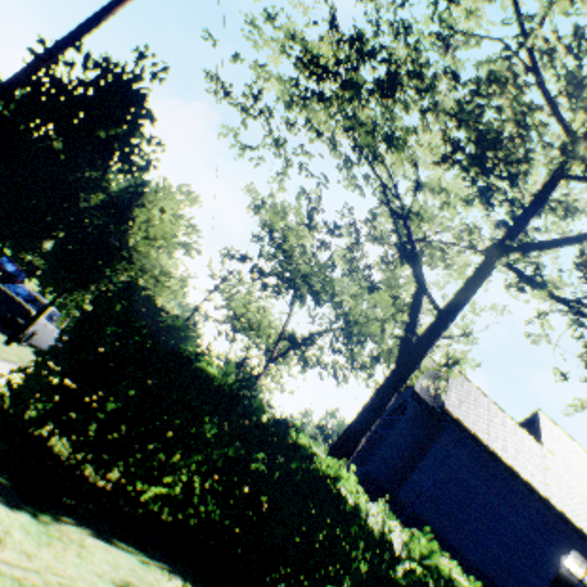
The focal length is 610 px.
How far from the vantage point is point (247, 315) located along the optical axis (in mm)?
64001

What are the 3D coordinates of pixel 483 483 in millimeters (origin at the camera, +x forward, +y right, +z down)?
(21333, 6903, 6766)

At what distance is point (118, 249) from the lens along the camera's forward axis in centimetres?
1833

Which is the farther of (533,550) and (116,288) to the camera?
(533,550)

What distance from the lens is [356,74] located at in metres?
13.3

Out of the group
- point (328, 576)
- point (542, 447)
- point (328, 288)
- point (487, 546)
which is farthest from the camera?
point (328, 288)

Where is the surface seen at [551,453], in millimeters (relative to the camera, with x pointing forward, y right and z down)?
(24501, 10836, 6607)

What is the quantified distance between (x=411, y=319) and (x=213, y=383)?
5.22 metres

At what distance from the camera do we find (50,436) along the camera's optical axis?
425 inches

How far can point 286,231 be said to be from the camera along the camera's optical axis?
47.5m

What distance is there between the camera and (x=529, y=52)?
10.6 m

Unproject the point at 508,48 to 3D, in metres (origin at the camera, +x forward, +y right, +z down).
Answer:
(10.59, 3.95, -4.47)

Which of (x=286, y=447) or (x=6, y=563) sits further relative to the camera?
(x=286, y=447)

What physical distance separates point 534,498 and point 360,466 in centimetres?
640

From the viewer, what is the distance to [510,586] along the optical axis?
20.8 metres

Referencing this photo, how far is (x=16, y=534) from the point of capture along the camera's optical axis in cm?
679

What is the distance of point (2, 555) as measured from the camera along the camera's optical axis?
6.07 meters

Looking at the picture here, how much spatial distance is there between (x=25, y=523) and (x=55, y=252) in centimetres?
1272

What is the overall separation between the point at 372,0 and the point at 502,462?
16.2 metres

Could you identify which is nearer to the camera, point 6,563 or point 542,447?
point 6,563

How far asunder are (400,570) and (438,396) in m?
11.9

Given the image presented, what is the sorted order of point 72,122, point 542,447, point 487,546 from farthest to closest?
point 542,447
point 487,546
point 72,122

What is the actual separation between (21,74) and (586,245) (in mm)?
10314
